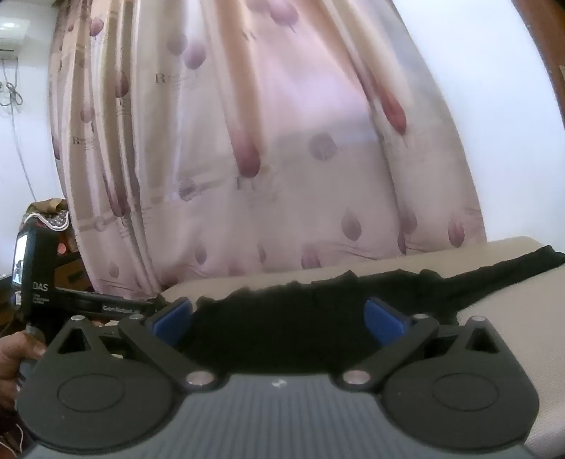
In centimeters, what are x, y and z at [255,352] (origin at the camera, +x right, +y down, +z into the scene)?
(-4.3, 19.6, 39.0)

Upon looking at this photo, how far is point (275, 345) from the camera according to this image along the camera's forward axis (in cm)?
39.7

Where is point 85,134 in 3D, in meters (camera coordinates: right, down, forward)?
(-1.014, -0.499, 1.024)

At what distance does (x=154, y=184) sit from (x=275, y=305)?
0.625 meters

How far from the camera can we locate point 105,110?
2.832 ft

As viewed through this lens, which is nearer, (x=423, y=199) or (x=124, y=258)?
(x=423, y=199)

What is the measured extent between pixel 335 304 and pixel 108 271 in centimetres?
111.9

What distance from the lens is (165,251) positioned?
3.004 ft

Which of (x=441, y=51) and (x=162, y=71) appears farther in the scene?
(x=162, y=71)

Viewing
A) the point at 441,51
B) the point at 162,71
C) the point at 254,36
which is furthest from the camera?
the point at 162,71

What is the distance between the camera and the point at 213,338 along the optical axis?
454 millimetres

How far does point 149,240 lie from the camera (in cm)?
89.4

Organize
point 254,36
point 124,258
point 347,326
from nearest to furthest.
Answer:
point 347,326 < point 254,36 < point 124,258

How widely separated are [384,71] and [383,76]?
1.8 centimetres

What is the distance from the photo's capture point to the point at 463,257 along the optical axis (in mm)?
550

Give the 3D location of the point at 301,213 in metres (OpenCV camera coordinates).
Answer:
(0.055, -0.045, 0.761)

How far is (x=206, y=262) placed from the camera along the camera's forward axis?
923mm

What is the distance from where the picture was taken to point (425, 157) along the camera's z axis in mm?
597

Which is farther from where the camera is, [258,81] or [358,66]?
[258,81]

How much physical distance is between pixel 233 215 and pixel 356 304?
519mm

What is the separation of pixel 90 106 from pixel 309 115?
112.9cm

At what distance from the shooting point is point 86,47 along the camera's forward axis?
0.892 m

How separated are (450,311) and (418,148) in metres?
0.429
